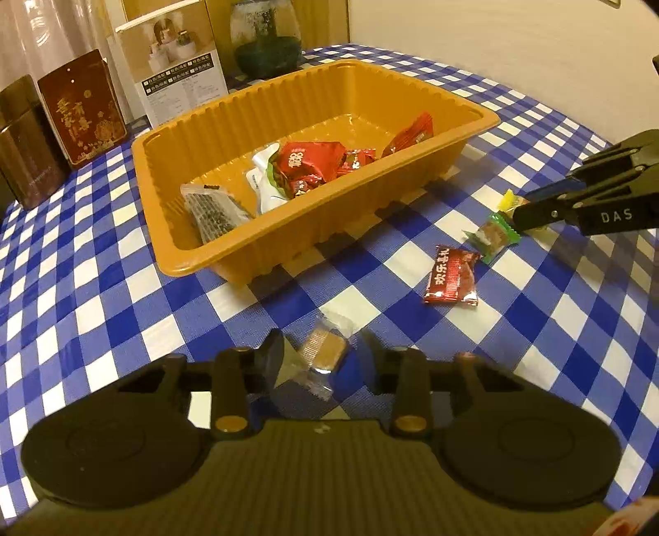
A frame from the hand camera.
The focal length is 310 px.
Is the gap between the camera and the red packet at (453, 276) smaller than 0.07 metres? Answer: no
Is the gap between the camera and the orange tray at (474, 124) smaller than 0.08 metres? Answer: no
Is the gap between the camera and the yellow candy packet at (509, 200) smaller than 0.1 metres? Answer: no
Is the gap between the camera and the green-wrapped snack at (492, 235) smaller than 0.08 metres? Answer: no
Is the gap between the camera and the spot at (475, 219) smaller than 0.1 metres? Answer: no
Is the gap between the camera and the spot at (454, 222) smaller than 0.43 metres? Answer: yes
